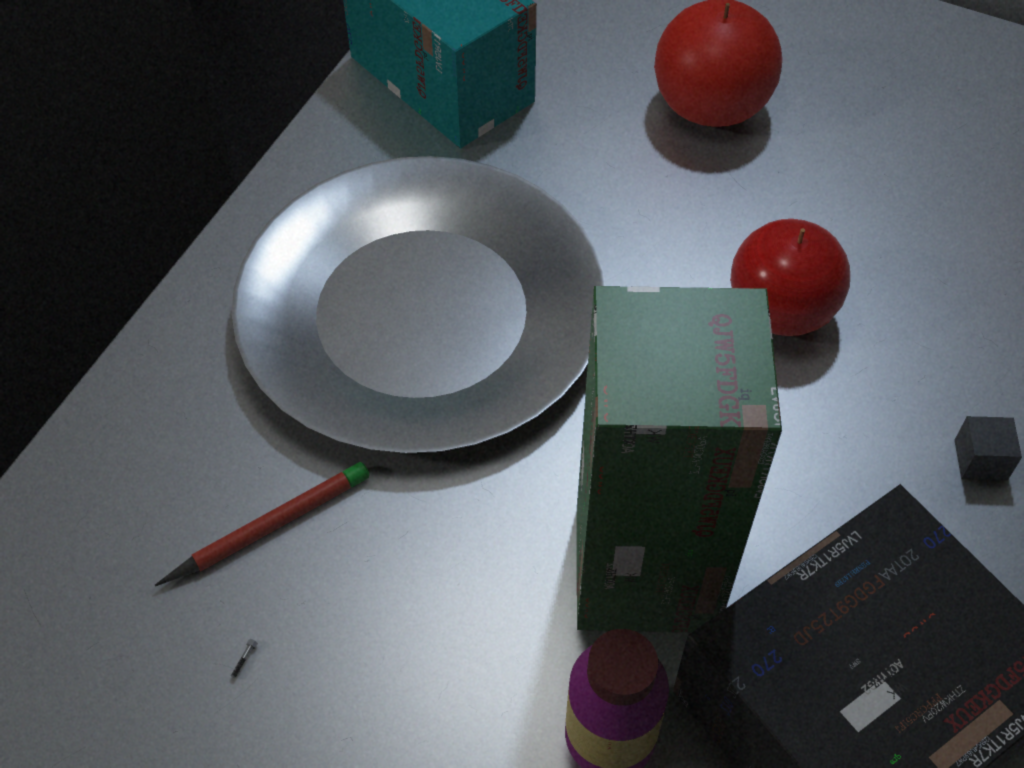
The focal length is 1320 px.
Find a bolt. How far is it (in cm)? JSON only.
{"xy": [245, 655], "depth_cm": 66.0}
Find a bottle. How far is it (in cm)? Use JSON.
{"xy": [616, 702], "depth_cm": 56.6}
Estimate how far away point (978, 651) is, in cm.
59.1
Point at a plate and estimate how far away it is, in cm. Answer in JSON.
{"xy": [417, 304], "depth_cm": 78.4}
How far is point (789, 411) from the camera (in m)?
0.745
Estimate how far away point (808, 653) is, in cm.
59.0
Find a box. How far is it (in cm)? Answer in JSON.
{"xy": [672, 452], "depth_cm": 52.5}
